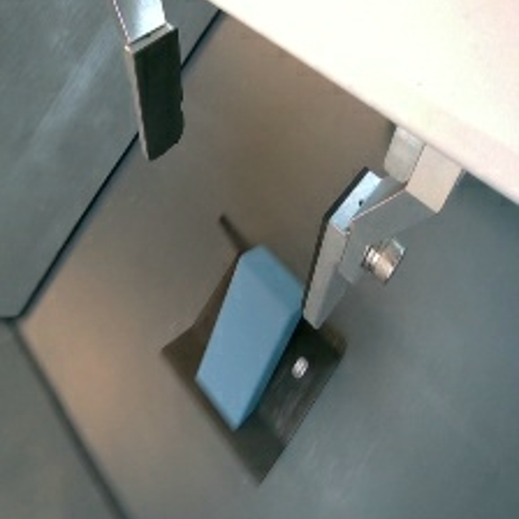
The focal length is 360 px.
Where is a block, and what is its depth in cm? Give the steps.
Position in the image: (260, 311)
Edges: (217, 326), (282, 350)
Apparent size = sqrt((282 - 217)^2 + (350 - 326)^2) = 69 px
Actual size ≈ 5.4 cm
Depth = focal length * actual size / apparent size = 360 * 5.4 / 69 = 28.2 cm
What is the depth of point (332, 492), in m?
0.30
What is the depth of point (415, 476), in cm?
28.2
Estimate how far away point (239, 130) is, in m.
0.38
